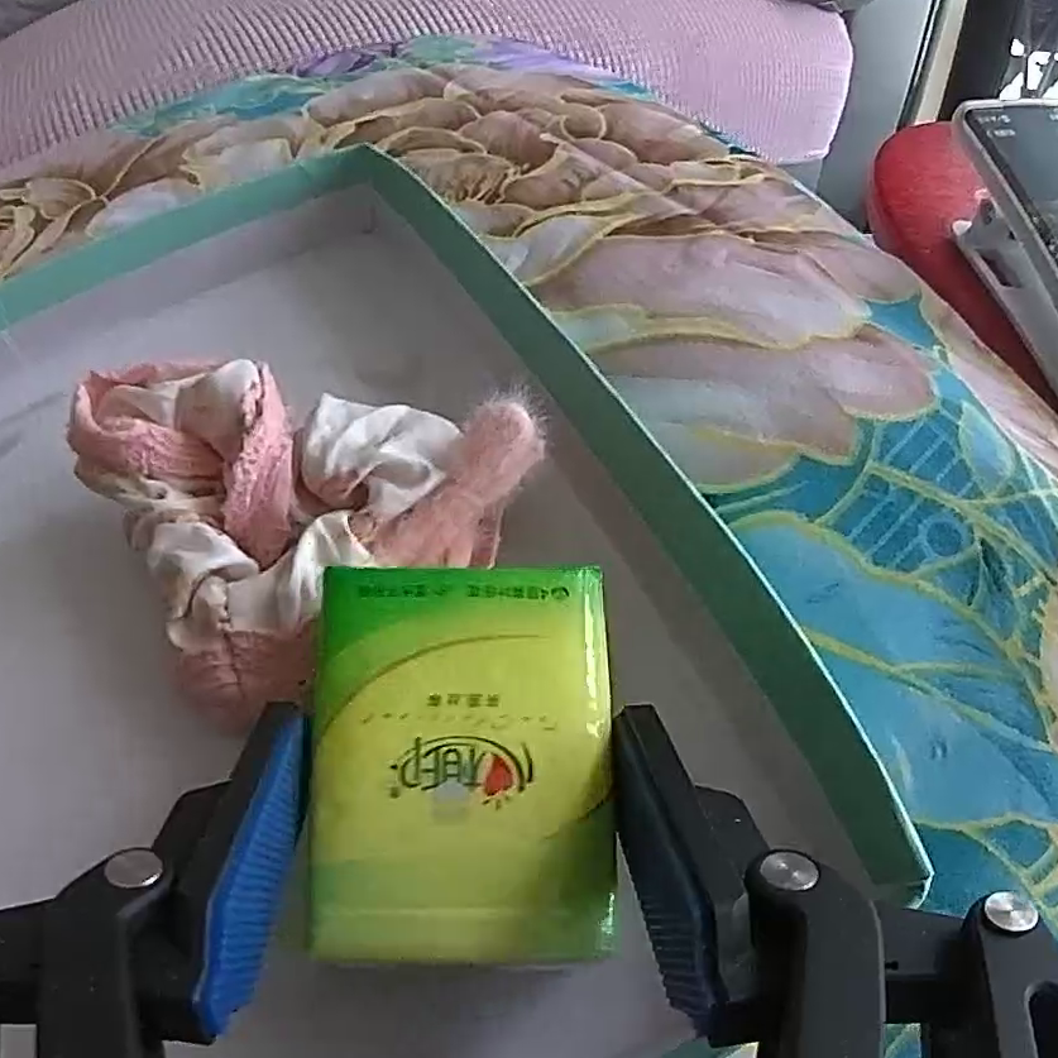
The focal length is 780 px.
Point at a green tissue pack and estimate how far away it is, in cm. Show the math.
Pixel: (462, 718)
Edge pixels: (312, 766), (609, 766)
Apparent size = 609 - 312 = 297 px
Physical size ≈ 4.2 cm
Depth = focal length · physical size / apparent size = 780 · 4.2 / 297 = 11.0 cm
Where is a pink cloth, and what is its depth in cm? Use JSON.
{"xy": [673, 17], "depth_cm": 47.6}
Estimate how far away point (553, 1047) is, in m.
0.108
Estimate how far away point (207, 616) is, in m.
0.135
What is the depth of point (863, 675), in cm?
13.2
